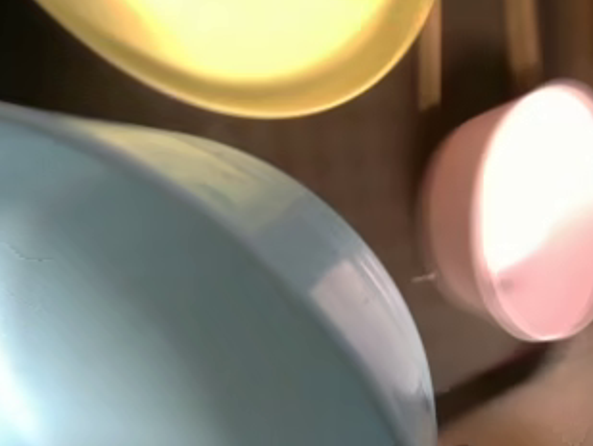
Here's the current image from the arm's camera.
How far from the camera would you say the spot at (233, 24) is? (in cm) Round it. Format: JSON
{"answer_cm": 23}
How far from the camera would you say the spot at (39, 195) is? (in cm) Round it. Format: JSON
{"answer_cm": 13}
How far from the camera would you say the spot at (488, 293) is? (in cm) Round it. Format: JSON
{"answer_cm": 26}
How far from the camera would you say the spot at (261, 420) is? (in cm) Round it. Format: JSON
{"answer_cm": 13}
